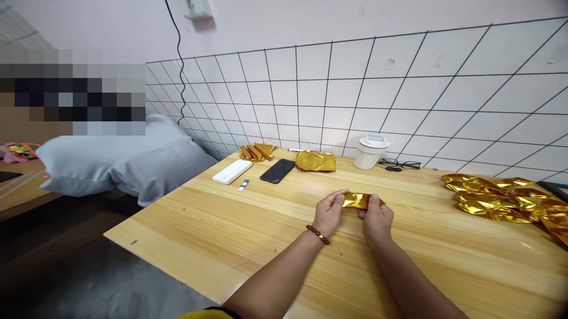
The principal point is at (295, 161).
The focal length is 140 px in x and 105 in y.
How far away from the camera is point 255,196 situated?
17.16 inches

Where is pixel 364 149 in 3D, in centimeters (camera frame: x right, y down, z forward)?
(23.5, -5.4, 48.0)

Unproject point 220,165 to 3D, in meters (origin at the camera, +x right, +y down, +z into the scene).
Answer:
(-0.319, 0.025, 0.591)

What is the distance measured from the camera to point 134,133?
602 mm

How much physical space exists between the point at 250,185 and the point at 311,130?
1.244 ft

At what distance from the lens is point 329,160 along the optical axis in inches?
22.52

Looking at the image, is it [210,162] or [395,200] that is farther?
[210,162]

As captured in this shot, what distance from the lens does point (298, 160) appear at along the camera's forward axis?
0.574 metres

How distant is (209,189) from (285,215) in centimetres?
28.7

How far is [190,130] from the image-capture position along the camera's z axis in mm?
905

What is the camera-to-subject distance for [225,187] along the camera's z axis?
48.0 cm

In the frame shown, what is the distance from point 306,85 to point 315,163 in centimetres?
35.2

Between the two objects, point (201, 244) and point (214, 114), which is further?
point (214, 114)

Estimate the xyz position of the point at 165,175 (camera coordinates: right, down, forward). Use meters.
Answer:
(-0.525, 0.079, 0.565)

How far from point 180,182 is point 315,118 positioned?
68.3 centimetres

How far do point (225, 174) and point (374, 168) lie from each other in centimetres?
55.4

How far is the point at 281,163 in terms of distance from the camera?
579 millimetres

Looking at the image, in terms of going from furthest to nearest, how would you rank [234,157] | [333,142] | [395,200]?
[234,157]
[333,142]
[395,200]

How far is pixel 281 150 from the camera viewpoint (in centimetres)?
67.8

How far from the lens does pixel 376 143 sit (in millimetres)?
448

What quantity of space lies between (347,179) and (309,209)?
20.1 cm

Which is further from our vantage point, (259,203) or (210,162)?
(210,162)

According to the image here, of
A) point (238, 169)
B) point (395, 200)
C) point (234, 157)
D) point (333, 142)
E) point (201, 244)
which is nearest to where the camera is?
point (201, 244)
